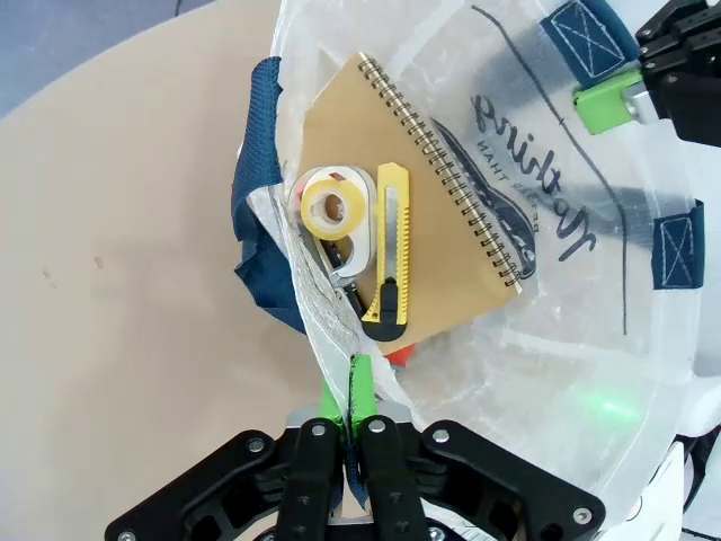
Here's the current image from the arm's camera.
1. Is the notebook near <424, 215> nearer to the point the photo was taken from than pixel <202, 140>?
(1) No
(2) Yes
2
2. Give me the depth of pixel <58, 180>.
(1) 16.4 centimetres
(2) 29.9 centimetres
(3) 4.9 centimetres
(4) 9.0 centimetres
2
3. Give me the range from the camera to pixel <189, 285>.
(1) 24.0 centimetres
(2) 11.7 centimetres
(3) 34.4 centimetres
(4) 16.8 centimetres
3
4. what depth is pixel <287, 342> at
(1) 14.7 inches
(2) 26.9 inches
1
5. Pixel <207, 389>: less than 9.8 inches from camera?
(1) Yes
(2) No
2
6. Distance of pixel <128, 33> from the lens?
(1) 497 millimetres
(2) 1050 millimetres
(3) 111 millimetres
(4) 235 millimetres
2
